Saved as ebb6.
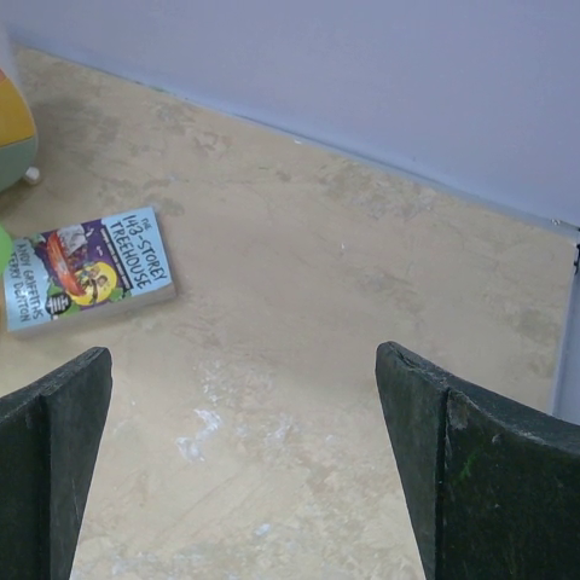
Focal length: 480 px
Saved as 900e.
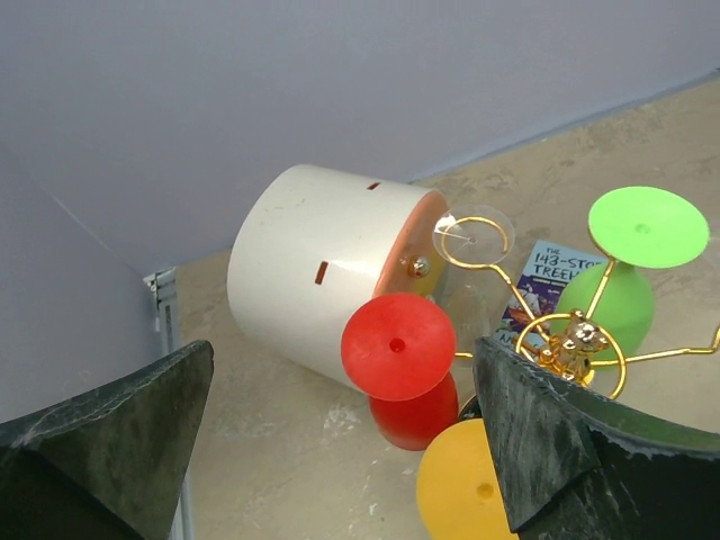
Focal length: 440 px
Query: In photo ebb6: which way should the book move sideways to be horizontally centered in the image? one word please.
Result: Right.
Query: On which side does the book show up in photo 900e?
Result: Right.
